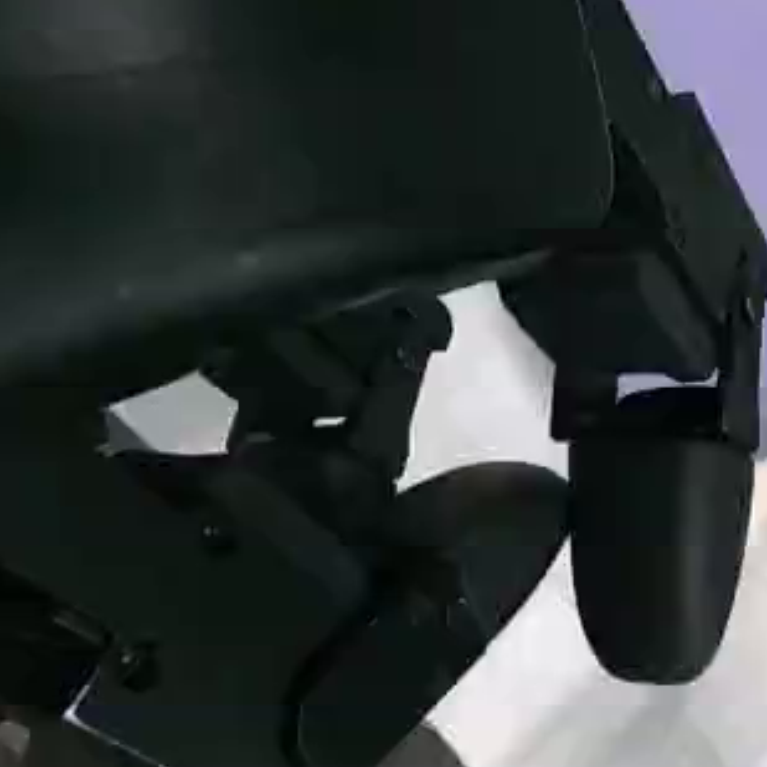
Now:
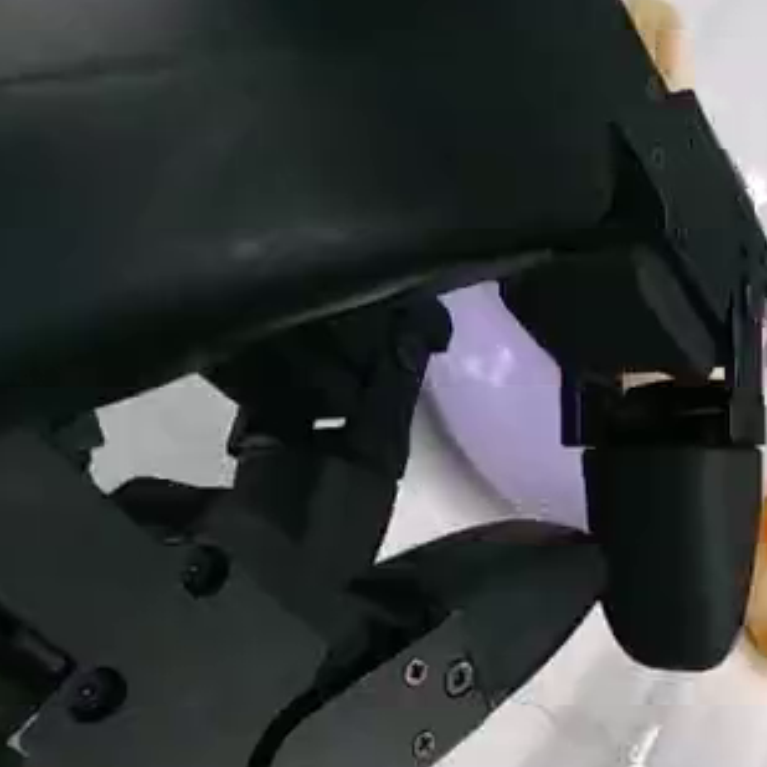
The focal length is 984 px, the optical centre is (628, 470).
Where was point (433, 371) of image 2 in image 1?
hidden
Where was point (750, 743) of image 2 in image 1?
out of view
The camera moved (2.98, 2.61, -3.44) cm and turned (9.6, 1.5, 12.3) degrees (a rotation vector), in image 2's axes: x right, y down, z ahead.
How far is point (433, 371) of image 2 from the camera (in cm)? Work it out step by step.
Match in image 1: hidden, so can't triangulate
Estimated depth ≈ 35.7 cm
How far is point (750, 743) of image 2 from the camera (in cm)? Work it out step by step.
Match in image 1: out of view, so can't triangulate
Estimated depth ≈ 48.4 cm
